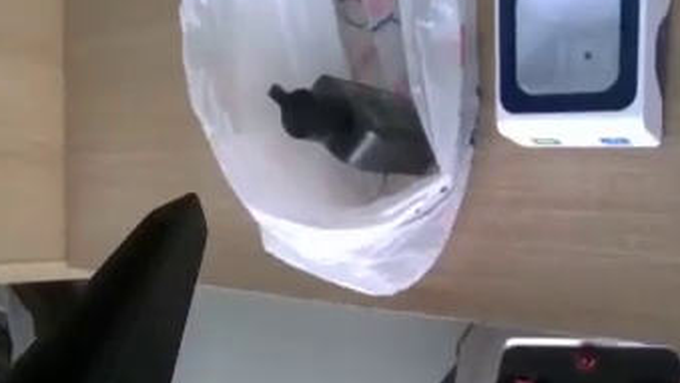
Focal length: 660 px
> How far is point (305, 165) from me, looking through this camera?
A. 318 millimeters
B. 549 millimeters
B.
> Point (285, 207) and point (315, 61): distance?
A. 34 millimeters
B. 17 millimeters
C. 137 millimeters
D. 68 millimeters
C.
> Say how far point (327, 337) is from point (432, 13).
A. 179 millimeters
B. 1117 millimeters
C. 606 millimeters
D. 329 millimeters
B.
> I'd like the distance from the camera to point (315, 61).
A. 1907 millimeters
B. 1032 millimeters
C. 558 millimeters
C.
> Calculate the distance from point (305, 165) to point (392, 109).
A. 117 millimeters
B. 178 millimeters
A.
